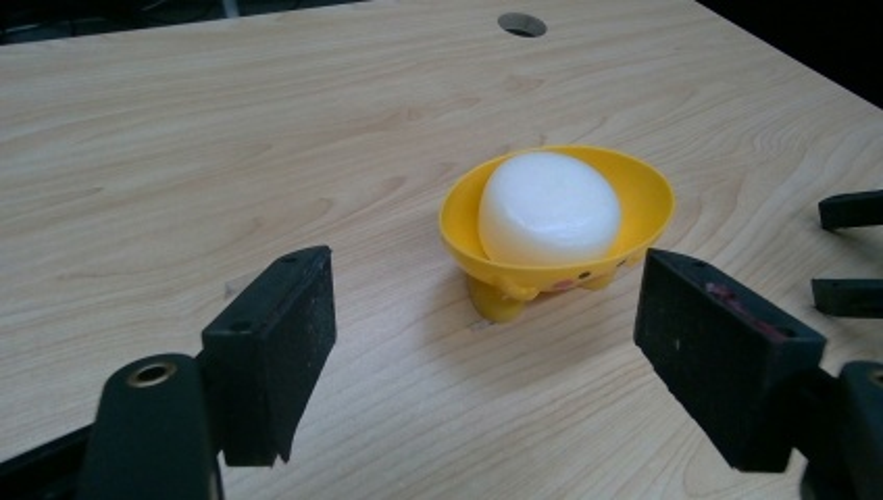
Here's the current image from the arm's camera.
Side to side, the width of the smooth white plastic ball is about 64 millimeters.
